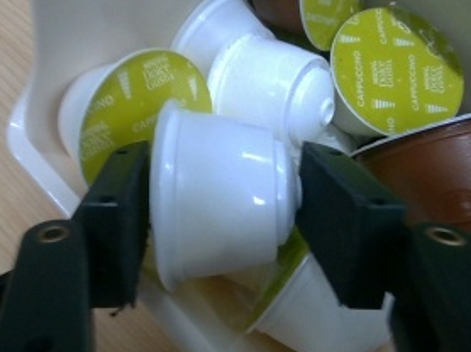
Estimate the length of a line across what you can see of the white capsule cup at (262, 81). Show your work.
True size ≈ 4.5 cm
Edges: (217, 56), (330, 118)
Size in the image = √((330 - 217)² + (118 - 56)²) = 129 px
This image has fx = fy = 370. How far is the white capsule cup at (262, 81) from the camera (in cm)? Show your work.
Depth = focal length · true size / size in the image = 370 · 4.5 / 129 = 12.9 cm
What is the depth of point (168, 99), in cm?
11.3
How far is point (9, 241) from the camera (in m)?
0.146
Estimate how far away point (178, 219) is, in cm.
8.0
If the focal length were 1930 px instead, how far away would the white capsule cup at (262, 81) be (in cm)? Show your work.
Depth = focal length · true size / size in the image = 1930 · 4.5 / 129 = 67.3 cm
